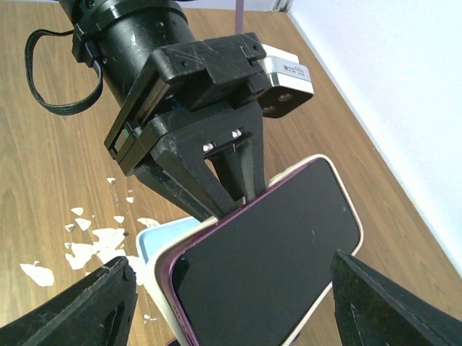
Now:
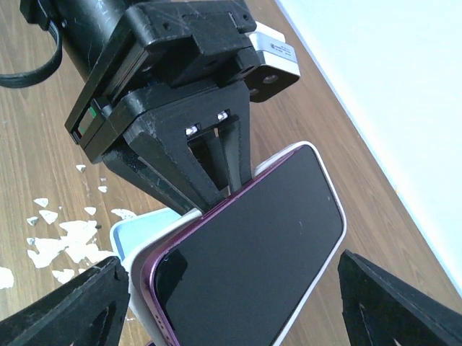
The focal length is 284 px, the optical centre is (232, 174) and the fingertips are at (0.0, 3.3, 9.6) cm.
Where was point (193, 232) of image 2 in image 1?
[208, 236]
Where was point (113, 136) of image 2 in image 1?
[142, 153]
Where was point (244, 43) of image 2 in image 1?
[253, 70]
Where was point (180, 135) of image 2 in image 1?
[198, 151]
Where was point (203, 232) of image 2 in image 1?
[218, 236]
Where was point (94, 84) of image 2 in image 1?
[127, 110]
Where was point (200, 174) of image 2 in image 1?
[216, 185]
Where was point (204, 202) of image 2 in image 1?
[220, 211]
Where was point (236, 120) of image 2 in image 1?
[249, 136]
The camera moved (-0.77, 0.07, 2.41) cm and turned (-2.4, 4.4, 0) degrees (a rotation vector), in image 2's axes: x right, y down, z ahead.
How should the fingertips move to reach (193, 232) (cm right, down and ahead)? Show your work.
Same point in image 1: (208, 236)
Lens distortion: small
Corrected for the turn = (208, 236) rotated by (2.4, -4.4, 0) degrees = (186, 224)
Parallax in y = 224 − 232 = -8 px, too small to triangulate
Depth ≈ 11.1 cm
Right of the camera = (x − centre x) × depth ÷ focal length = (193 − 232) × 11.1 ÷ 284 = -1.5 cm
Down from the camera = (y − centre y) × depth ÷ focal length = (232 − 174) × 11.1 ÷ 284 = 2.3 cm
From the fingertips = (right, down, depth) − fingertips = (-1.5, 2.3, 11.1) − (0.0, 3.3, 9.6) = (-1.5, -1.0, 1.5) cm
If I closed now, would that point be between the fingertips? no
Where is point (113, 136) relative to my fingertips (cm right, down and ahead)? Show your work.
Same point in image 1: (142, 153)
Lens distortion: small
Corrected for the turn = (142, 153) rotated by (2.4, -4.4, 0) degrees = (117, 140)
Parallax in x = 117 − 113 = 4 px, too small to triangulate
Depth ≈ 12.0 cm
Right of the camera = (x − centre x) × depth ÷ focal length = (113 − 232) × 12.0 ÷ 284 = -5.0 cm
Down from the camera = (y − centre y) × depth ÷ focal length = (136 − 174) × 12.0 ÷ 284 = -1.6 cm
From the fingertips = (right, down, depth) − fingertips = (-5.0, -1.6, 12.0) − (0.0, 3.3, 9.6) = (-5.0, -4.9, 2.4) cm
If I closed now, would that point be between the fingertips? no
